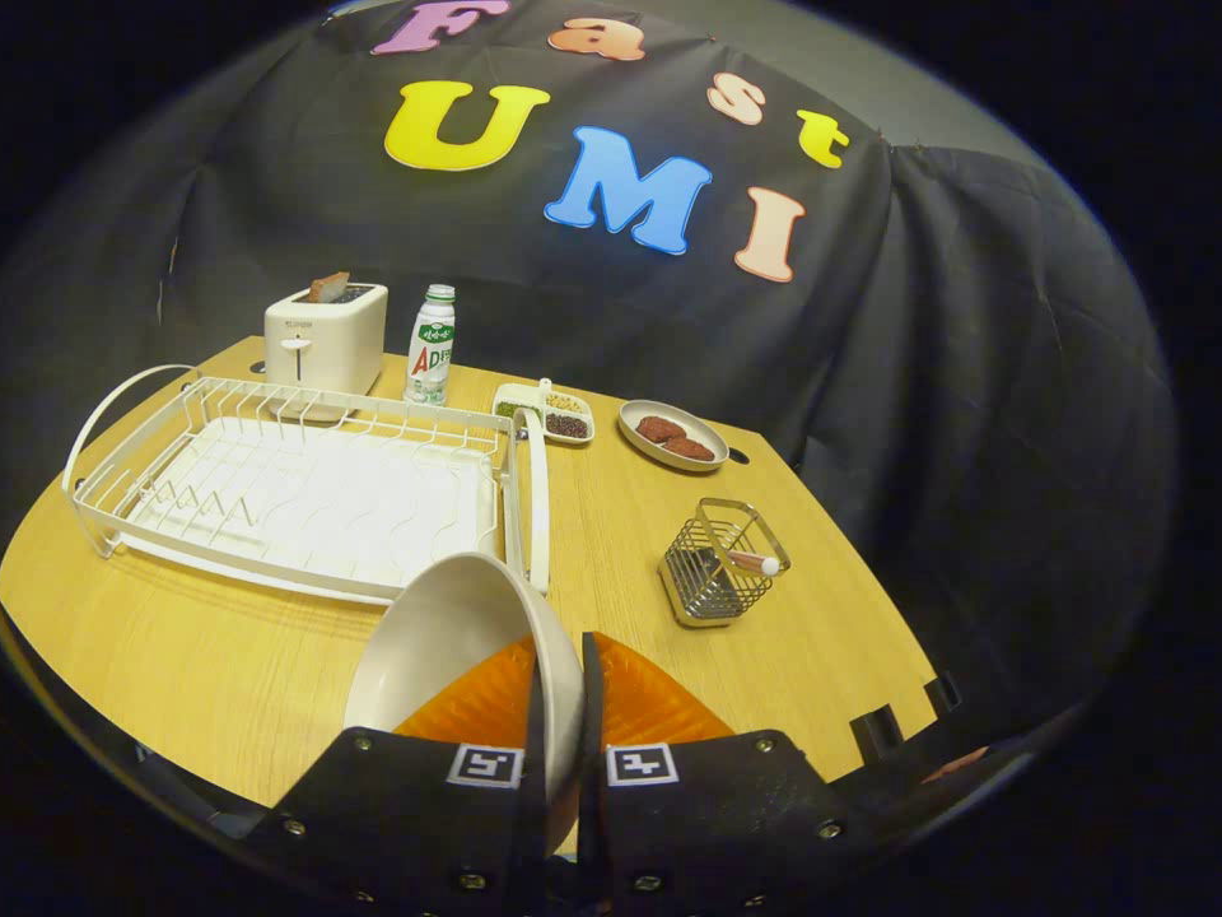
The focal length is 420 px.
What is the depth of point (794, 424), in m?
1.06
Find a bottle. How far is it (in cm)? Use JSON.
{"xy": [435, 320], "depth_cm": 45.6}
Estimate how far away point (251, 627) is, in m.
0.21
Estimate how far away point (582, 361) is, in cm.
90.5
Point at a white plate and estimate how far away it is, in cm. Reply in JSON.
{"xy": [639, 409], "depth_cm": 75.0}
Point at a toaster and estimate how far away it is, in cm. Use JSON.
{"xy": [322, 335], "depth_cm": 37.6}
